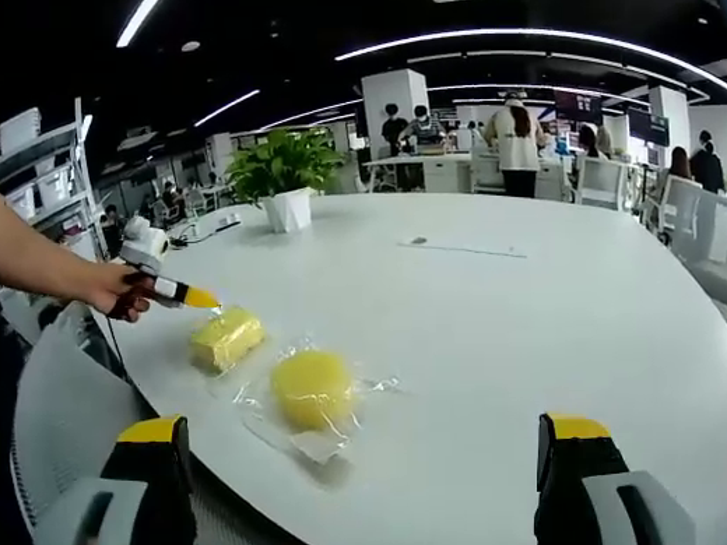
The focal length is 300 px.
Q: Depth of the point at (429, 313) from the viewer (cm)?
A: Maybe 40.2 centimeters.
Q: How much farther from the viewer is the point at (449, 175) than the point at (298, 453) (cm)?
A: The point at (449, 175) is 283.3 centimeters farther back.
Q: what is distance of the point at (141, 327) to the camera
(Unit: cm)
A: Roughly 47.5 centimeters.
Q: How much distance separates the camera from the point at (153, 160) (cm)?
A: 494.4 centimeters from the camera.
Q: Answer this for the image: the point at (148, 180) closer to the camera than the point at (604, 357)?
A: No.
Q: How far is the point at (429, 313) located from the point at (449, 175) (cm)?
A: Around 301.6 centimeters.
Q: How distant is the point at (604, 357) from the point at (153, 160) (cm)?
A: My estimate is 729.1 centimeters.
